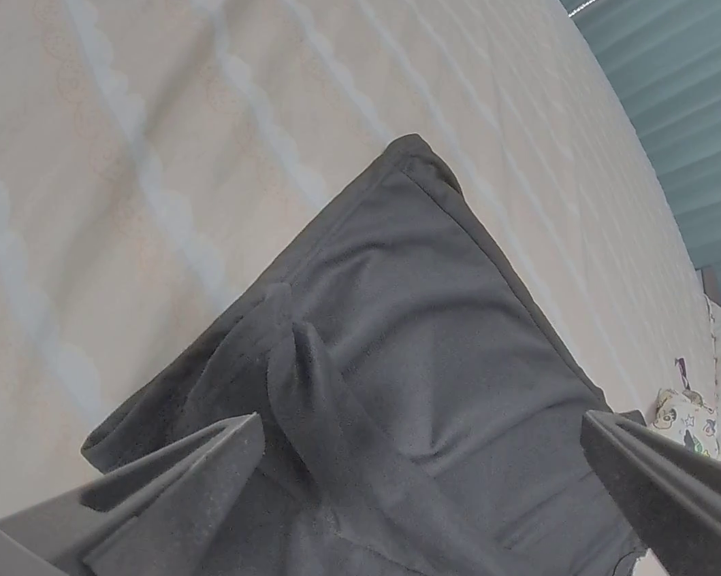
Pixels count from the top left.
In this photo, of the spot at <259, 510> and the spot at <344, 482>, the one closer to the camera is the spot at <259, 510>.
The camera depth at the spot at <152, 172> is 160 mm.
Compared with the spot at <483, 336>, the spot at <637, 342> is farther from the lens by 203 mm.
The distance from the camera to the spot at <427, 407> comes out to 206 mm.
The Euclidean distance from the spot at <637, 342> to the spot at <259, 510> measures 559 mm.
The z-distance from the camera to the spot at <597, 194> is 466 mm.
